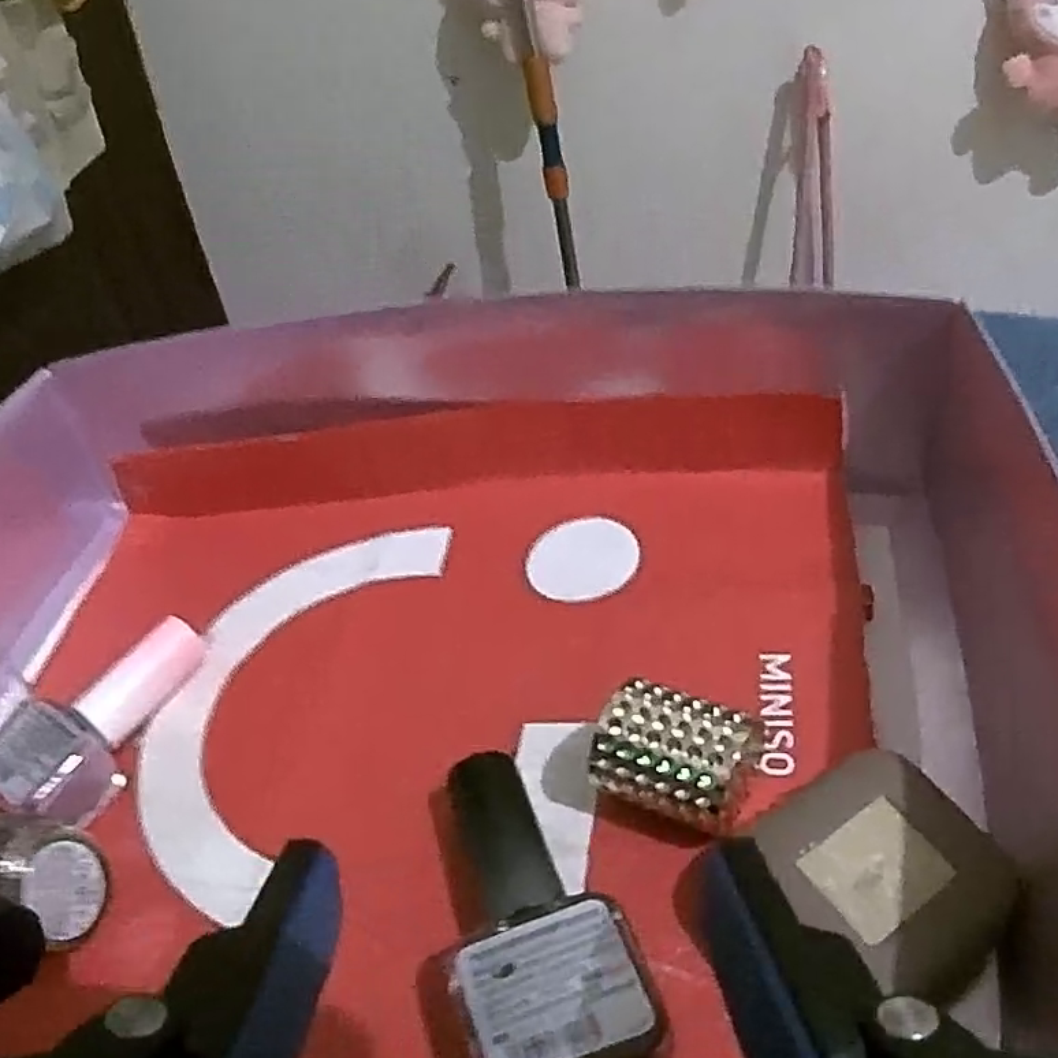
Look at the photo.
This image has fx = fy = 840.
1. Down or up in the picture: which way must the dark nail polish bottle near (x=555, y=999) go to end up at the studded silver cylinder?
Up
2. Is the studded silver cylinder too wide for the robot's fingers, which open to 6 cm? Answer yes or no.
No
